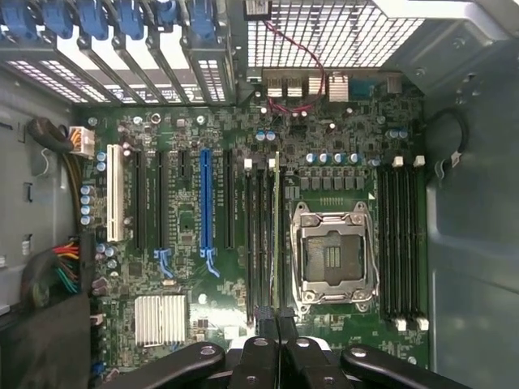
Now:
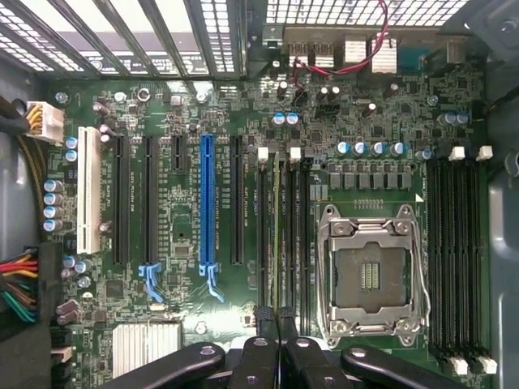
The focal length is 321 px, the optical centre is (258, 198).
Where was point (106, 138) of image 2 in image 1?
[128, 152]
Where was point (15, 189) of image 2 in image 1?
[60, 192]
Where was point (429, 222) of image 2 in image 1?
[379, 215]
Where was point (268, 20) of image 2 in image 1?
[250, 65]
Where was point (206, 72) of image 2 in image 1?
[204, 101]
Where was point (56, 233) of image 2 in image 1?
[89, 226]
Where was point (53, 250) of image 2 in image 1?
[89, 238]
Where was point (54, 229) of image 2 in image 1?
[89, 223]
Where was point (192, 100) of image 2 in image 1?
[193, 122]
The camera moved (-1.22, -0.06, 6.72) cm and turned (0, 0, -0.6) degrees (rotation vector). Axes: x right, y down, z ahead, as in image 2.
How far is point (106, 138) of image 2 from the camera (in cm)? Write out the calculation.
In image 1: (128, 152)
Lens distortion: small
Without the rotation = (128, 152) rotated by (0, 0, 0.6) degrees = (128, 151)
Disparity in x = 128 - 106 = 22 px
Pixels from centre = 128 - 258 = -130 px
Depth = (focal length · move right - pixels from centre · move ahead) / disparity = (321 · (-1.22) - (-130) · 6.72) / 22 = (-391.62 - (-873.6)) / 22 = 481.98 / 22 = 21.9 cm
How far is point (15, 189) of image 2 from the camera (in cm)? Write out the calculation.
In image 1: (60, 192)
Lens distortion: small
Without the rotation = (60, 192) rotated by (0, 0, 0.6) degrees = (60, 190)
Disparity in x = 60 - 15 = 45 px
Pixels from centre = 60 - 258 = -198 px
Depth = (focal length · move right - pixels from centre · move ahead) / disparity = (321 · (-1.22) - (-198) · 6.72) / 45 = (-391.62 - (-1330.56)) / 45 = 938.94 / 45 = 20.9 cm
